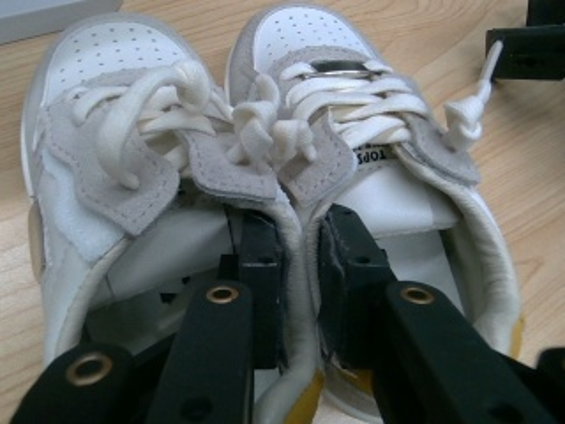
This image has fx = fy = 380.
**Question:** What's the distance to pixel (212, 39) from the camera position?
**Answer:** 18.7 centimeters

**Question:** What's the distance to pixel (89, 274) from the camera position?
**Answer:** 7.7 centimeters

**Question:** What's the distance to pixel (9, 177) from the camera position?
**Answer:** 14.0 centimeters

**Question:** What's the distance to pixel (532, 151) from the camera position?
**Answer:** 20.8 centimeters

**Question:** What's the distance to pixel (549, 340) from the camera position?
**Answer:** 16.7 centimeters

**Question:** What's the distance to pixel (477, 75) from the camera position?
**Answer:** 22.0 centimeters

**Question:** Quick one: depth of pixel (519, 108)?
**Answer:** 21.8 centimeters

